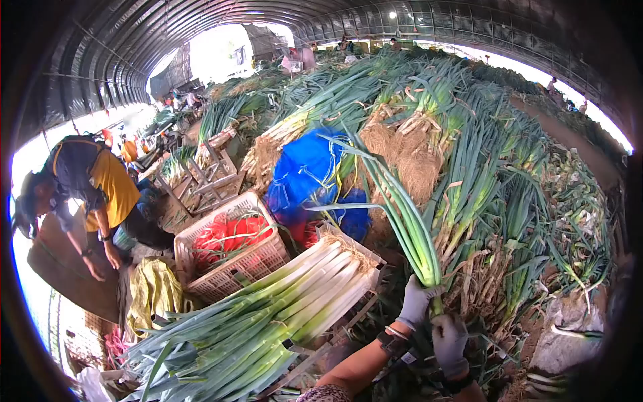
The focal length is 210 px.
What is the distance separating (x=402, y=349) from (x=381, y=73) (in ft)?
7.028

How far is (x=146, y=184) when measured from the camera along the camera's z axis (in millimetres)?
1692

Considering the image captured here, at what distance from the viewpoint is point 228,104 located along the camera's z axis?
6.942 feet

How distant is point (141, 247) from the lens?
1.235 meters

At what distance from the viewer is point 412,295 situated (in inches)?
14.79

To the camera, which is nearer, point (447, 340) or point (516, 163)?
point (447, 340)

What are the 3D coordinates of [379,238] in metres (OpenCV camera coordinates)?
(0.278, 0.185, 1.046)

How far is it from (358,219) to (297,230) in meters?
0.343

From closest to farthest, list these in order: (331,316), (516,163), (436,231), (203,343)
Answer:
(203,343), (331,316), (436,231), (516,163)

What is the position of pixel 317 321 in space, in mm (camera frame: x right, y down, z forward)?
(-27, 343, 527)

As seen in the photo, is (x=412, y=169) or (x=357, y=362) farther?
(x=412, y=169)

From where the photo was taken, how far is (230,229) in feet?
3.168

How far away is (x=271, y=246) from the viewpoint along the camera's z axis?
831mm

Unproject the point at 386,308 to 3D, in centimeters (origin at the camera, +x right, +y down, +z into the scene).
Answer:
(23.1, 40.3, 69.8)

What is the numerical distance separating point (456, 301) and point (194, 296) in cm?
112.3

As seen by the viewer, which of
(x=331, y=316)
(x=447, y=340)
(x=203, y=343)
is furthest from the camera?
(x=331, y=316)

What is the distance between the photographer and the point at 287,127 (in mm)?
1273

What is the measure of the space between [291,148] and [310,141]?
0.159 metres

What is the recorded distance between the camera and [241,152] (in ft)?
4.526

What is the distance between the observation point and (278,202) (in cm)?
113.8

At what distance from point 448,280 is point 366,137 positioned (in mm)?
787

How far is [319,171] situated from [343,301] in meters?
0.695
